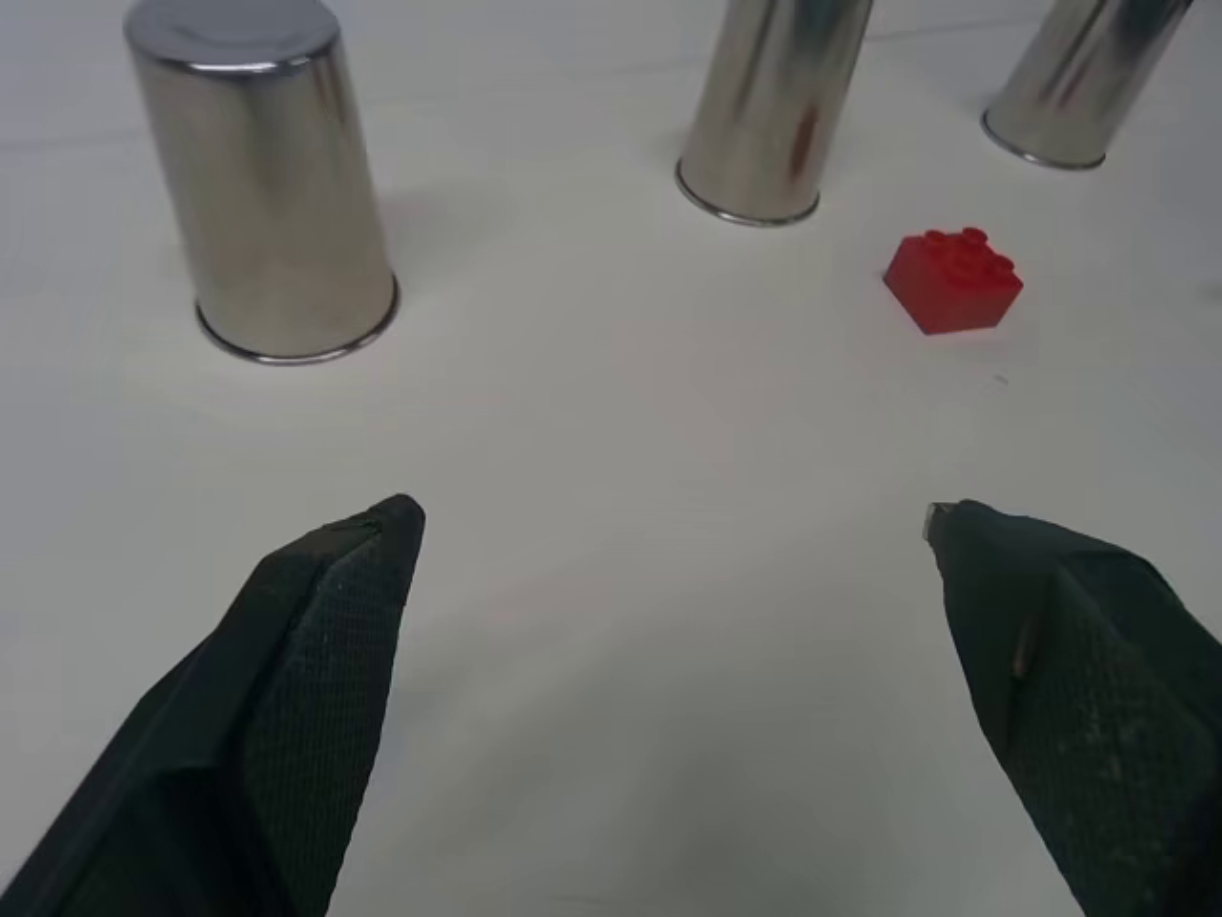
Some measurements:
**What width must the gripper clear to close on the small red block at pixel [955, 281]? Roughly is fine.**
~4 centimeters

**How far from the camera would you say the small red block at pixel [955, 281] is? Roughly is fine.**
~25 centimeters

